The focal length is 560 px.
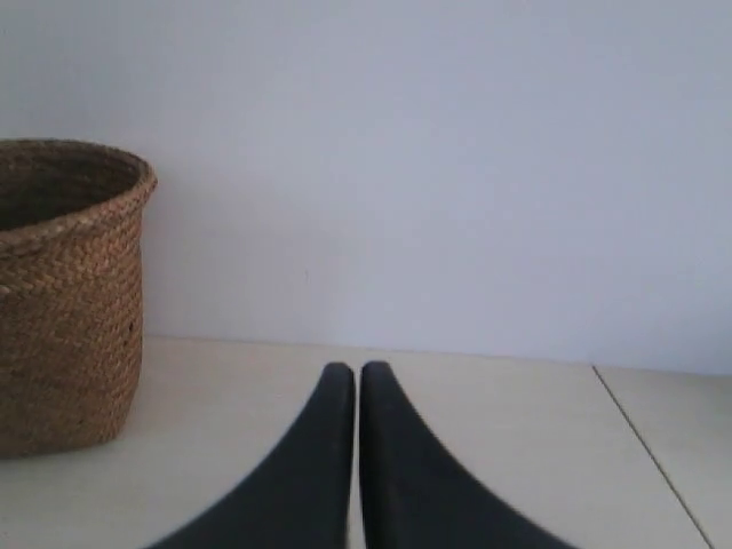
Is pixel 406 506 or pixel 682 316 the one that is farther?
pixel 682 316

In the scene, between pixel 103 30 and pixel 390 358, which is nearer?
pixel 103 30

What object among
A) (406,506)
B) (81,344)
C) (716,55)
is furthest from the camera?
(716,55)

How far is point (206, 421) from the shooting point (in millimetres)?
598

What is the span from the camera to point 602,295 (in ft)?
2.31

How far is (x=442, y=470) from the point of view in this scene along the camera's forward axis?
0.08 meters

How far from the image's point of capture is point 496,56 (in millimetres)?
572

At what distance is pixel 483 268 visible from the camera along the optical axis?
0.69 m

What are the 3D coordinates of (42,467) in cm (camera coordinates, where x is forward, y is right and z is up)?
(52.4, -29.6, -20.1)

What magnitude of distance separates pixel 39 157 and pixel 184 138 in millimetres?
154

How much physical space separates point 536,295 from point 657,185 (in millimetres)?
184

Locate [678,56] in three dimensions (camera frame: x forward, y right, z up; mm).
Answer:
(574, 317, 195)

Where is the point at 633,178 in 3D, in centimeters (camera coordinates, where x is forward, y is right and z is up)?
(63.5, 30.0, 7.9)

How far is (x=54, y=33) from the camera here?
1.826ft

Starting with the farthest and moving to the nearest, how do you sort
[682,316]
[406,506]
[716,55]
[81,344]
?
1. [682,316]
2. [716,55]
3. [81,344]
4. [406,506]

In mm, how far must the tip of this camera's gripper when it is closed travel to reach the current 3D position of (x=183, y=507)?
454

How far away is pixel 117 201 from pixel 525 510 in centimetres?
45.4

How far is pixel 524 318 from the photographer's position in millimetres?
719

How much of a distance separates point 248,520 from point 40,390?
511 mm

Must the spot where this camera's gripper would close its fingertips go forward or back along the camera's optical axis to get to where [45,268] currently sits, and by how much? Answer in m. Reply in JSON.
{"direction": "forward", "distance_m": 0.320}

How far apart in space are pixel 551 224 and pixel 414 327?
0.21m

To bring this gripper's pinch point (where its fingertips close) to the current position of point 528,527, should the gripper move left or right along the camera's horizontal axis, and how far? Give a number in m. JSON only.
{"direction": "right", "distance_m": 0.019}

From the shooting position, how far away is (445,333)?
2.389 feet

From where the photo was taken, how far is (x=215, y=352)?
710mm

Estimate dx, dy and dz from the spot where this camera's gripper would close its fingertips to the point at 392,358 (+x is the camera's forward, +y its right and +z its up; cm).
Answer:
(61.0, 3.8, -10.9)

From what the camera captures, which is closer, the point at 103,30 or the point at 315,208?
the point at 103,30

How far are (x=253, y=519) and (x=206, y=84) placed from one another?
0.57 m
